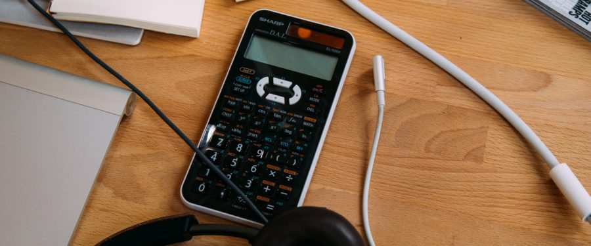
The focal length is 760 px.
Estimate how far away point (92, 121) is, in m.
0.551
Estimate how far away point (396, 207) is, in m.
0.537
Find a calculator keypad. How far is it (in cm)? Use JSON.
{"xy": [256, 155], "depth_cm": 54.1}
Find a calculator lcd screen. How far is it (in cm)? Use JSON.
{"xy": [291, 58], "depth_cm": 57.0}
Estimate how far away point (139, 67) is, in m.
0.582
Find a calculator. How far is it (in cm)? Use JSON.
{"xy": [269, 116], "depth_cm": 55.1}
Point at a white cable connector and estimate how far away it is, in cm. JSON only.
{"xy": [379, 79], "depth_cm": 55.5}
